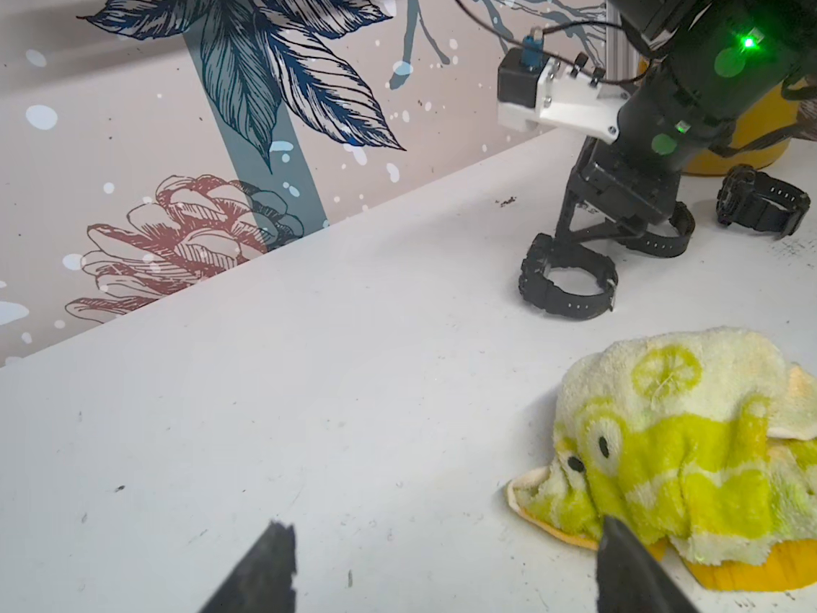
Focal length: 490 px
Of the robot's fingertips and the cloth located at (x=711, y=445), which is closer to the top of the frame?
the cloth located at (x=711, y=445)
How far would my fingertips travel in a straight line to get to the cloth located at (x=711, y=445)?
17.0 cm
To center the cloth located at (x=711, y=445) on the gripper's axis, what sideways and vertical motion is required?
right: 11.9 cm, down: 7.5 cm
